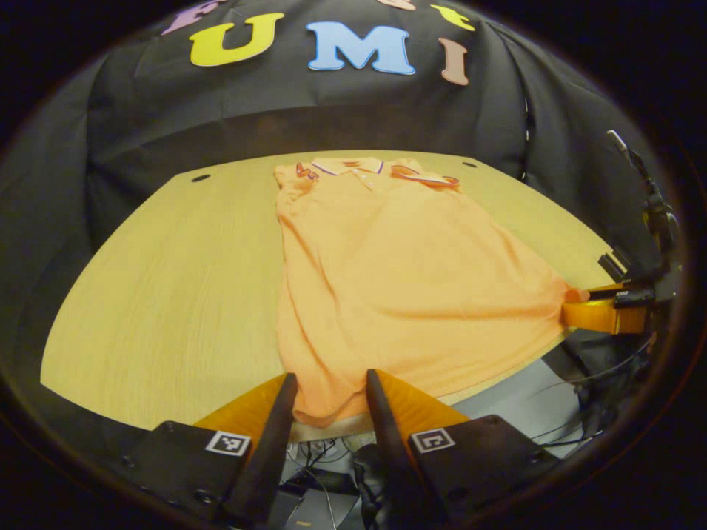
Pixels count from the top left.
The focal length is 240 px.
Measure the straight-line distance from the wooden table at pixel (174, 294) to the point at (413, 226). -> Roughly 316mm
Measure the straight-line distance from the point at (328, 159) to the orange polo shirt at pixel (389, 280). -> Roughly 485mm
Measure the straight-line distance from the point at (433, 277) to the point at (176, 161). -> Roughly 902mm
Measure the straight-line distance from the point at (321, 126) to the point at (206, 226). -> Roughly 579mm
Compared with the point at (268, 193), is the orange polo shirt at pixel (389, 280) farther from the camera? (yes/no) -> No
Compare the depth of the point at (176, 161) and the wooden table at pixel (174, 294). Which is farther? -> The point at (176, 161)
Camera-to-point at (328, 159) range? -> Roughly 569mm
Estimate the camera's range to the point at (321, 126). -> Roughly 656mm
